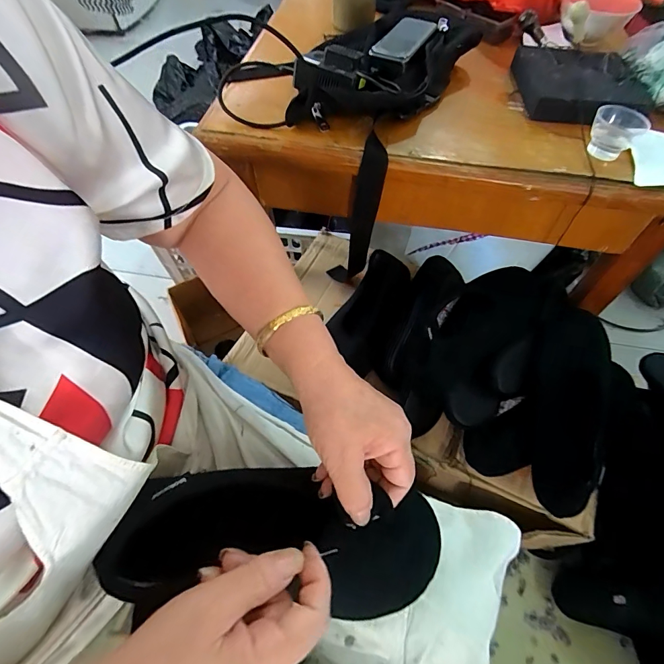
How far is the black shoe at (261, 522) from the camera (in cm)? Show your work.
Opposite edges: (95, 555), (442, 542)
Physical span parallel to the image plane ≈ 25.0 cm
Apparent span = √((442 - 95)² + (555 - 542)²) = 347 px
Focal length ≈ 390 px
Depth = focal length · physical span / apparent span = 390 · 25.0 / 347 = 28.1 cm
